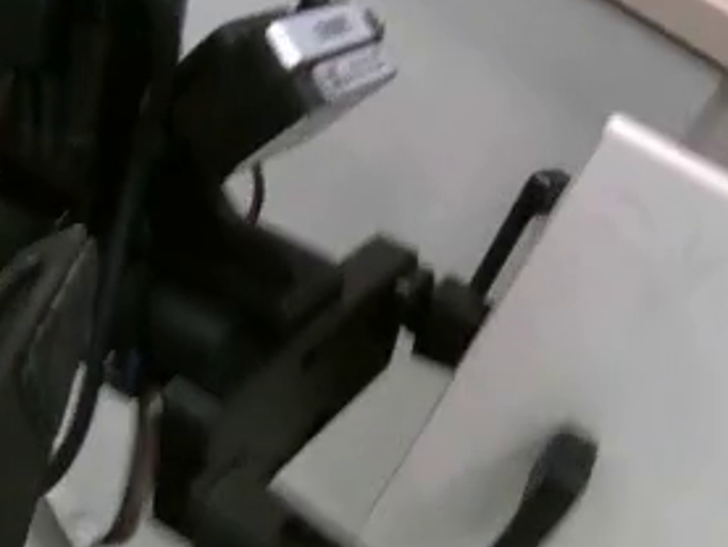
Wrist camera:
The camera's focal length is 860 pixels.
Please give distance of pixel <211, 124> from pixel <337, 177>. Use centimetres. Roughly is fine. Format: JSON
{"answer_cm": 30}
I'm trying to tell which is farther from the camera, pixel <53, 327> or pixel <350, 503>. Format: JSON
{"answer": "pixel <350, 503>"}
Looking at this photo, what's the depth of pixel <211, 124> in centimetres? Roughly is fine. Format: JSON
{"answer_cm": 21}
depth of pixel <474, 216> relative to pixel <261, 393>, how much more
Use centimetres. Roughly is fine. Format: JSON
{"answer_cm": 22}
